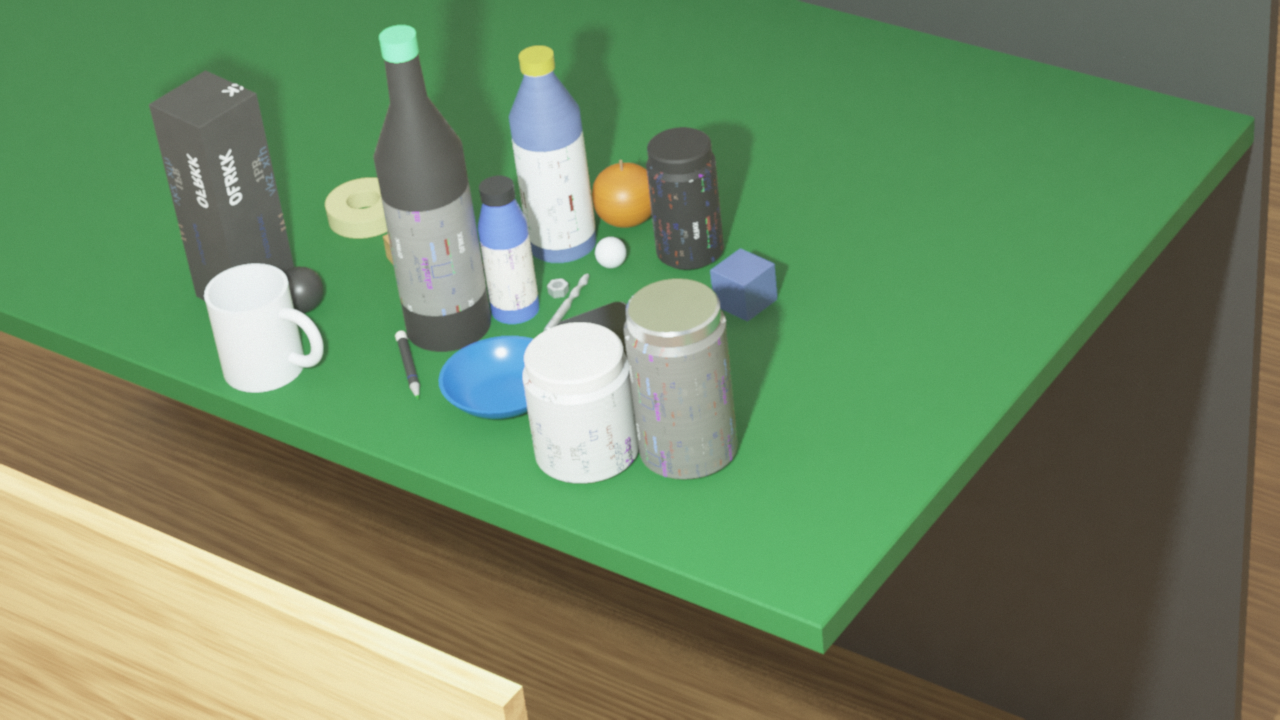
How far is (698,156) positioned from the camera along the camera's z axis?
2.377 m

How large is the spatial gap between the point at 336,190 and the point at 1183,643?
109.9cm

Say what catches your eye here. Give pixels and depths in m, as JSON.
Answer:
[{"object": "jar", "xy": [680, 379], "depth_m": 2.149}, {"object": "bowl", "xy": [488, 378], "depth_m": 2.346}]

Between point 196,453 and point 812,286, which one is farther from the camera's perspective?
point 196,453

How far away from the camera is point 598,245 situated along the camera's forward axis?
2.453 meters

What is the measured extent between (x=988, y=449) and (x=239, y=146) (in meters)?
0.698

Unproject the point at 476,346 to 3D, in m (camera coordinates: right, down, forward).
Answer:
(-0.141, -0.012, 2.349)

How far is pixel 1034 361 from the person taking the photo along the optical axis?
2.298 m

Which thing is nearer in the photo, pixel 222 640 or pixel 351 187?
pixel 222 640

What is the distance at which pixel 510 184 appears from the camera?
7.695ft

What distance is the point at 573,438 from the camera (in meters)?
2.193

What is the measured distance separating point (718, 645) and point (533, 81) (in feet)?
3.913

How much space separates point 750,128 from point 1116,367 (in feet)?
1.645

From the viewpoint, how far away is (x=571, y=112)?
7.877ft

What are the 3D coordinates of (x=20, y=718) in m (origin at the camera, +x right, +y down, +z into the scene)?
(-0.477, 0.276, 2.093)

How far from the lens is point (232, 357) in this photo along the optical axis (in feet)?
7.717

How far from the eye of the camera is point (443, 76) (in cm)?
275.3

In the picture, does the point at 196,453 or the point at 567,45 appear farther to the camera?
the point at 196,453
